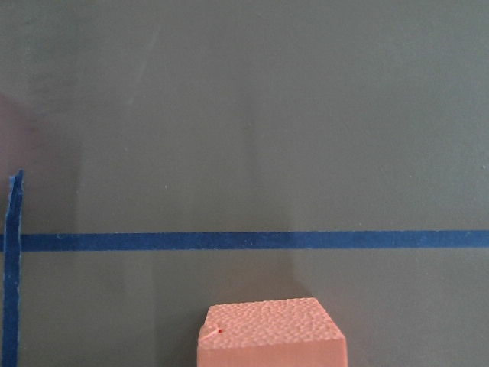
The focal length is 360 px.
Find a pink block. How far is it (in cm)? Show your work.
Location: (287, 332)
Edges: (200, 332), (341, 332)
Apparent span = 341 − 200 = 141 px
Actual span ≈ 6.0 cm
Depth = focal length × actual span / apparent span = 360 × 6.0 / 141 = 15.3 cm
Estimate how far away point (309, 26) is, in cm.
20.8
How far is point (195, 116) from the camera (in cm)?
20.5
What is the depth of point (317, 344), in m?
0.14
